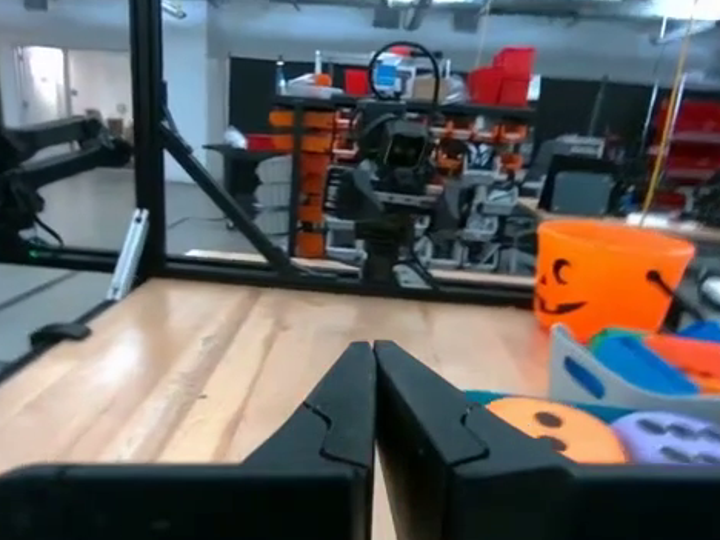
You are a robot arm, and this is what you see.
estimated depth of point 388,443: 0.086 metres
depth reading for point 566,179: 2.220 metres
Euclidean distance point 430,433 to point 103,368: 0.484 metres
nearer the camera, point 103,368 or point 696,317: point 103,368
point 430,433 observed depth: 0.066 metres
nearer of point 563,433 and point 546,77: point 563,433
